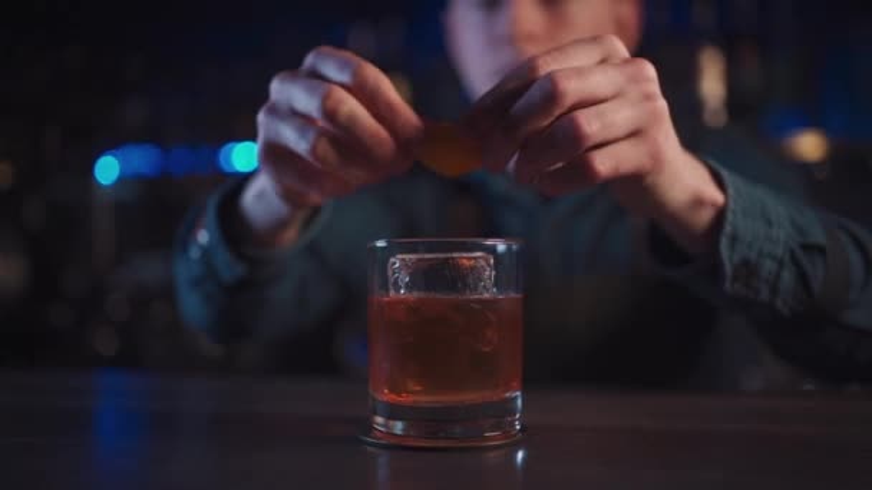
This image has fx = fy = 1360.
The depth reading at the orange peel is 744mm.
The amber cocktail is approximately 72mm in width.
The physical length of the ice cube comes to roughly 50mm.
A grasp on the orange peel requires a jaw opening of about 35mm.
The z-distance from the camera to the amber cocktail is 640mm.
